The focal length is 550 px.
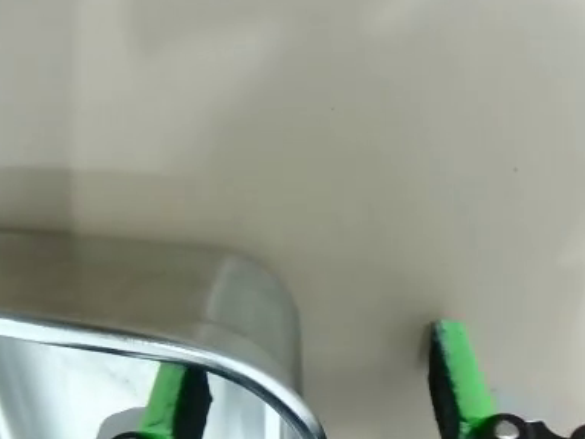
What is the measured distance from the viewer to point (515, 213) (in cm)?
12.8

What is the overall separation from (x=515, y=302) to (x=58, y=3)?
5.35 inches

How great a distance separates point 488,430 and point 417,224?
5.3 centimetres

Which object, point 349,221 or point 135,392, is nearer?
point 349,221

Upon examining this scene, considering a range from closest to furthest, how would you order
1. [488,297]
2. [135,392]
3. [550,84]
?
[550,84] → [488,297] → [135,392]

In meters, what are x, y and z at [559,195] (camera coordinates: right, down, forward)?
(0.065, -0.006, 0.126)

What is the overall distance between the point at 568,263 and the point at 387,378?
0.191ft

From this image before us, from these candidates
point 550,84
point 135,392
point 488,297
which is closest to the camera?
point 550,84

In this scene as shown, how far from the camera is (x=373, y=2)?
11.3cm

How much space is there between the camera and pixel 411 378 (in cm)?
14.8

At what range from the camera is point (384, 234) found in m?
0.132

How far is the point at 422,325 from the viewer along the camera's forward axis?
14.1 centimetres

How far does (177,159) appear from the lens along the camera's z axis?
128 millimetres

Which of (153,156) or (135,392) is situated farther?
(135,392)

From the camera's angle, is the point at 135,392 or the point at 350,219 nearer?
the point at 350,219

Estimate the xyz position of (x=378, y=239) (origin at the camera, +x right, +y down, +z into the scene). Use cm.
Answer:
(2.0, 0.5, 13.3)

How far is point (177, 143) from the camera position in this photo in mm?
127

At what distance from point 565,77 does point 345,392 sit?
0.101 meters

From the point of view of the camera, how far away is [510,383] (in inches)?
5.79

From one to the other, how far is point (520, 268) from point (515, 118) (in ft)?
0.128

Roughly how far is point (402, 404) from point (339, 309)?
3.7 centimetres

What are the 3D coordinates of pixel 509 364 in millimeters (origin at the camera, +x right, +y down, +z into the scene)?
(61, 41, 145)

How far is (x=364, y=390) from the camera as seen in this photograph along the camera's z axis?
0.150 meters
